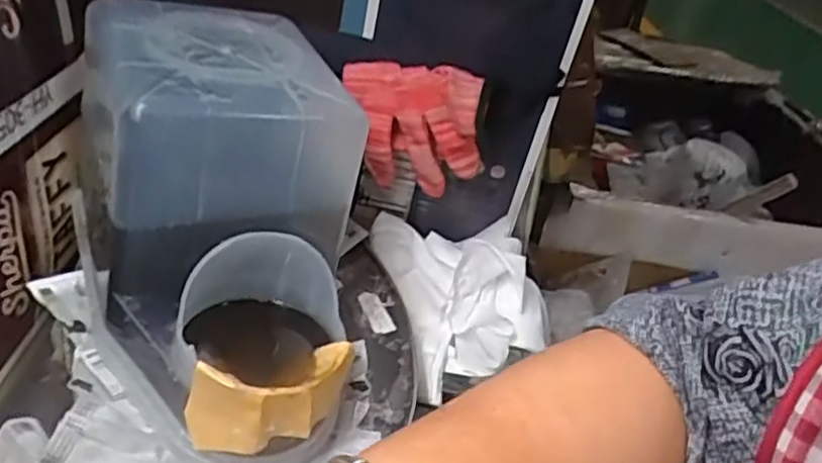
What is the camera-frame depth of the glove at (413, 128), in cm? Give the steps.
Edges: (342, 82), (484, 82)
Actual size across the view ~ 10.3 cm
Apparent size = 484 - 342 = 142 px
Focal length ~ 690 px
Depth = focal length * actual size / apparent size = 690 * 10.3 / 142 = 50.0 cm
